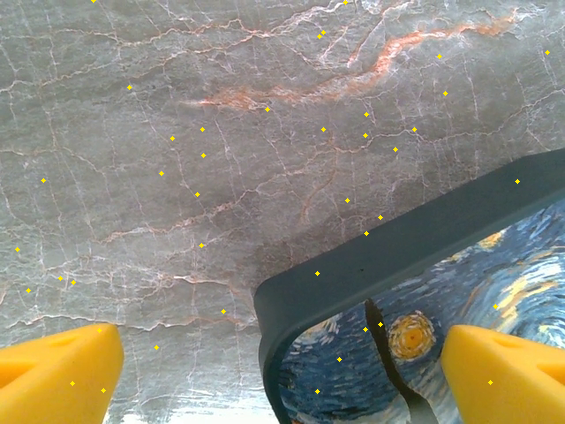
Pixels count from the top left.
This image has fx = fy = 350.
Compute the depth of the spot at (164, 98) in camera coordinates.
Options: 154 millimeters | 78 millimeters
154 millimeters
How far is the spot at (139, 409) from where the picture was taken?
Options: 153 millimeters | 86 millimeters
153 millimeters
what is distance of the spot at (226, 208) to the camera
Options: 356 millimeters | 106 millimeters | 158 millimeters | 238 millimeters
158 millimeters
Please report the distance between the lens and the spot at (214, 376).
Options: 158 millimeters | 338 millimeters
158 millimeters
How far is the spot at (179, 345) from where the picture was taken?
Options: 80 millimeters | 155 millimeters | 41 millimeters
155 millimeters
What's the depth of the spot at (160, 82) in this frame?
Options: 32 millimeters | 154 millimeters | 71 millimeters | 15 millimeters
154 millimeters
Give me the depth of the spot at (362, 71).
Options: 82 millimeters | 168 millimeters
168 millimeters
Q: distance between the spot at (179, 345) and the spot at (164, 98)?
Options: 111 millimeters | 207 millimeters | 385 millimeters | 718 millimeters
111 millimeters
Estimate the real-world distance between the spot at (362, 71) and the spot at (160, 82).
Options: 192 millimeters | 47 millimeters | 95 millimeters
95 millimeters
